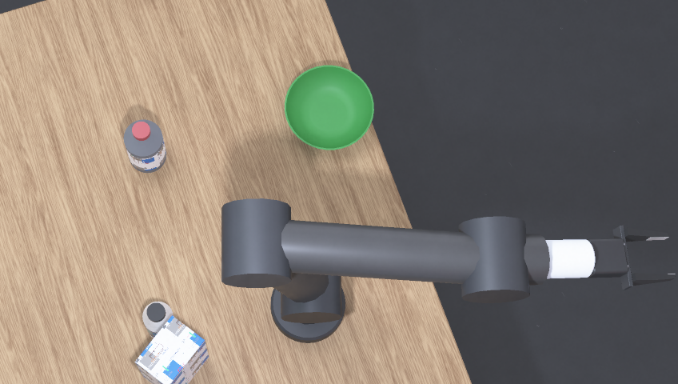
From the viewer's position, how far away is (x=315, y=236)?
1908 millimetres

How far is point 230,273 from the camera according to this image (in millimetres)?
1883

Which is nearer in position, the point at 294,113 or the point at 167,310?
the point at 167,310

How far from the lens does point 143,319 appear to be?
226.5cm

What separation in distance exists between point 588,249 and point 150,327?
73.2 cm

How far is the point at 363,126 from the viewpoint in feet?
8.030

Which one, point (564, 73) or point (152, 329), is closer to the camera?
point (152, 329)

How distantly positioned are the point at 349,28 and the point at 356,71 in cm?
11.7

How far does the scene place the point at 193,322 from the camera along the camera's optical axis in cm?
236.2

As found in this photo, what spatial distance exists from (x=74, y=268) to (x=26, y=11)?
0.487m

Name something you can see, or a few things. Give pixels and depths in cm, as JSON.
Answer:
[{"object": "box", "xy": [173, 354], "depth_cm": 217.1}, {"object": "bowl", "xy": [329, 107], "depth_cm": 247.6}]

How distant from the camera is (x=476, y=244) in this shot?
1945 millimetres

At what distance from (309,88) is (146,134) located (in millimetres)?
332

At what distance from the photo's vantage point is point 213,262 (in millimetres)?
2392

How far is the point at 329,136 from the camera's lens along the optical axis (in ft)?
8.074

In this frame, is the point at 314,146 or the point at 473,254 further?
the point at 314,146

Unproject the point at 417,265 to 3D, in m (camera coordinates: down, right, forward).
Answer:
(0.102, 0.110, 1.927)

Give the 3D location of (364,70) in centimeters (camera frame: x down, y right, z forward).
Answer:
(-30.6, 6.5, 346.3)
